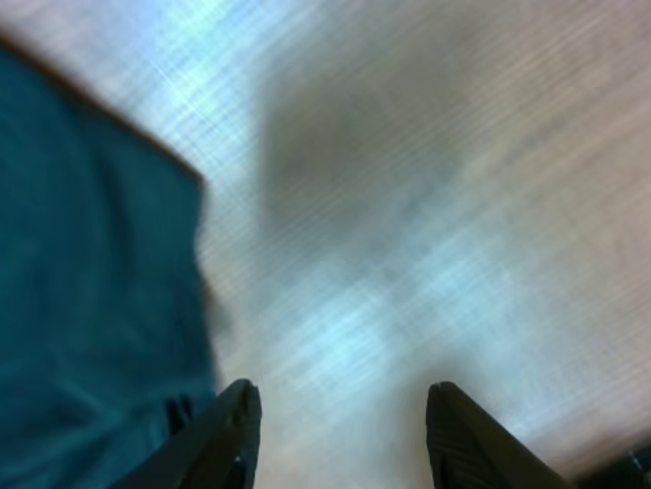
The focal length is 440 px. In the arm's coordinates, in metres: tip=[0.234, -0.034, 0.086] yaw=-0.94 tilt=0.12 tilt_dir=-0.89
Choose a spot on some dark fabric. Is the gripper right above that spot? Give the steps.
Dark fabric: pixel (61, 340)
Where the gripper would land: (315, 232)
Gap right in the image ≈ -0.112 m
Gap up in the image ≈ -0.046 m
Image right, in the arm's axes = (cos(yaw), sin(yaw)) = (cos(-0.94), sin(-0.94)) = (0.590, -0.808)
Image up, in the arm's axes = (-sin(yaw), cos(yaw)) = (0.808, 0.590)
Move = gap right × image right + gap up × image up = -0.112 × (0.590, -0.808) + (-0.046) × (0.808, 0.590) = (-0.103, 0.063) m
Target = tip + move = (0.234, -0.034) + (-0.103, 0.063) = (0.131, 0.029) m
Length of the move = √((-0.103)² + 0.063²) = 0.121 m
Lined up (within 0.02 m)? 0.121 ≥ 0.02, so no
